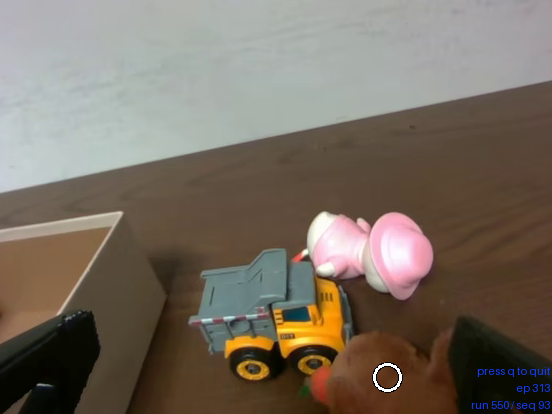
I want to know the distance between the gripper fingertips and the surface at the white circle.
about 0.109 m

